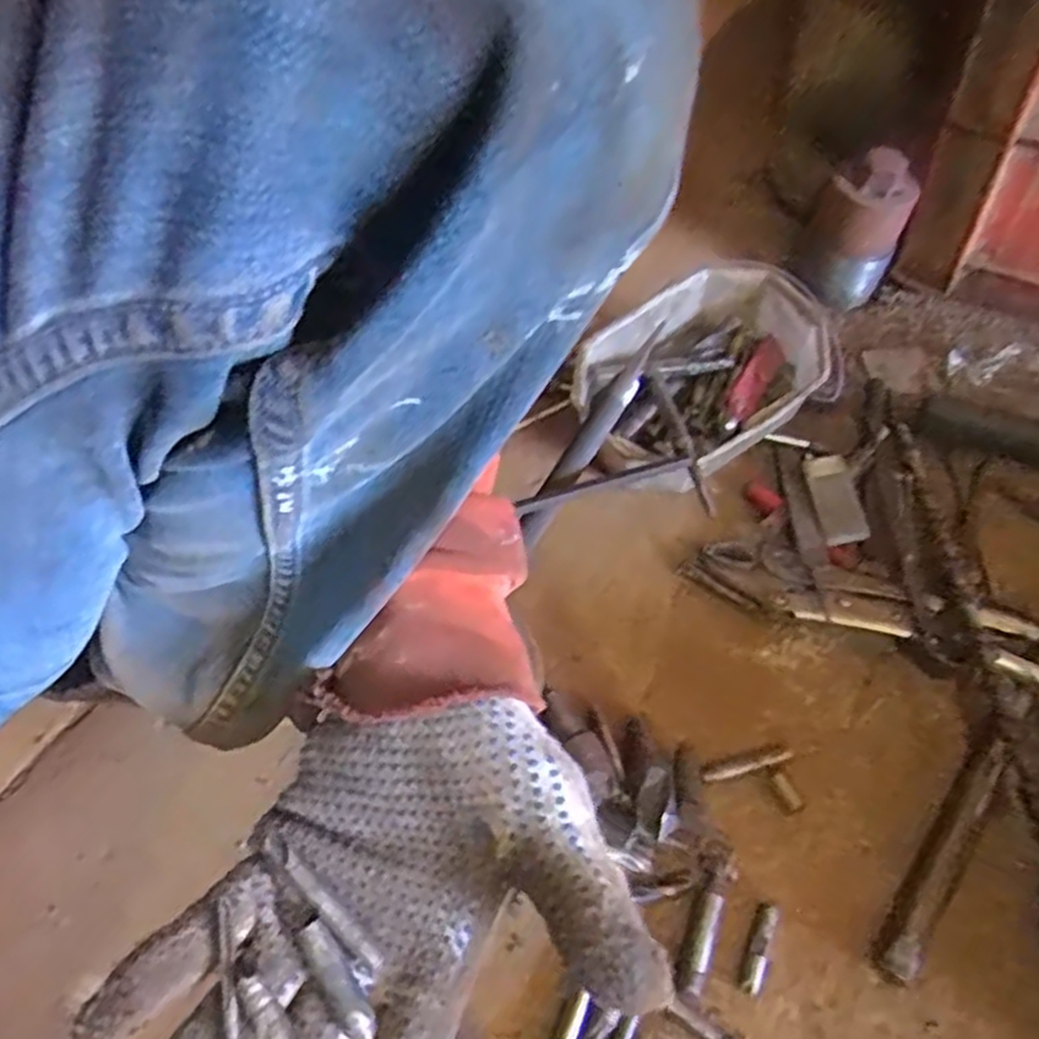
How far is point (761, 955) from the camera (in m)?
0.385
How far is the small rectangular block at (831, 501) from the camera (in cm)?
55.4
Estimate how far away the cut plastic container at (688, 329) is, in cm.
58.7
